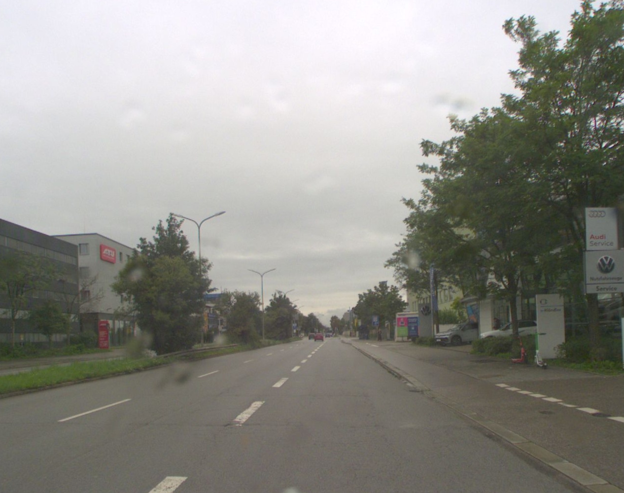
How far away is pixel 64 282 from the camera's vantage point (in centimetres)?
4796

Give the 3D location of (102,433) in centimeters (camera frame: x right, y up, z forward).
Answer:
(-324, -283, 689)

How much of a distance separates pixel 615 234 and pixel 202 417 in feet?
41.4

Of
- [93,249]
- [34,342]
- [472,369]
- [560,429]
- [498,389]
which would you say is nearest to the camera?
[560,429]

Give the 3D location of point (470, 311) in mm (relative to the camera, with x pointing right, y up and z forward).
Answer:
(18249, -7567, 55229)

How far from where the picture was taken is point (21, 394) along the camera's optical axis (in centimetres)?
1169

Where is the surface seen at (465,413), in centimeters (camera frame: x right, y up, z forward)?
(290, -312, 876)

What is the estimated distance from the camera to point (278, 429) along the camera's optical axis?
723 centimetres

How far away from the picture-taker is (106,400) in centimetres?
1045

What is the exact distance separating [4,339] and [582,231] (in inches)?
1792

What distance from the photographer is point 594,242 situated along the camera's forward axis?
14041mm

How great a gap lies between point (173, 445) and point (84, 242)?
210ft

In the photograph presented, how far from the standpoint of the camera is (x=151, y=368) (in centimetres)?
2063

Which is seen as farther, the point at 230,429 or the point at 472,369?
the point at 472,369

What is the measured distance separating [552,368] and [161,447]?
531 inches

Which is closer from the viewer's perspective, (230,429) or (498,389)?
(230,429)

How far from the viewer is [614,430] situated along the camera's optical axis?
6.58 m

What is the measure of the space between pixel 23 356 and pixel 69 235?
28.4 meters

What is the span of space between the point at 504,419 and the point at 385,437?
2.55m

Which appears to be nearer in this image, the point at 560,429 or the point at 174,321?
the point at 560,429

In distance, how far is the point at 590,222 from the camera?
14126 millimetres

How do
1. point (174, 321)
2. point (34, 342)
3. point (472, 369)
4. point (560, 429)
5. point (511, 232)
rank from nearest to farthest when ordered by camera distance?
point (560, 429), point (472, 369), point (511, 232), point (174, 321), point (34, 342)

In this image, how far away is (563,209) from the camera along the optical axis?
55.7ft
